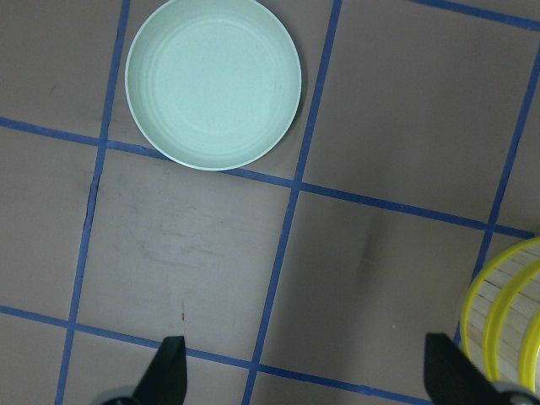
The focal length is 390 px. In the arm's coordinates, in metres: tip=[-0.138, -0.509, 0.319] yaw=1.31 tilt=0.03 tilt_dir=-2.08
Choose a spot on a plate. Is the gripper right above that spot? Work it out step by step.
Plate: at (214, 75)
Spot straight below the gripper: (290, 224)
Error right in the image: about -0.088 m
Error up in the image: about 0.180 m
Image right, in the arm's axes = (cos(yaw), sin(yaw)) = (cos(1.31), sin(1.31)) = (0.258, 0.966)
Image up, in the arm's axes = (-sin(yaw), cos(yaw)) = (-0.966, 0.258)
Move = error right * image right + error up * image up = -0.088 * (0.258, 0.966) + 0.180 * (-0.966, 0.258) = (-0.197, -0.039) m
Goal = tip + move = (-0.138, -0.509) + (-0.197, -0.039) = (-0.335, -0.548) m
Distance to move = sqrt((-0.197)^2 + (-0.039)^2) = 0.201 m
Lined up (within 0.02 m)? 0.201 >= 0.02, so no
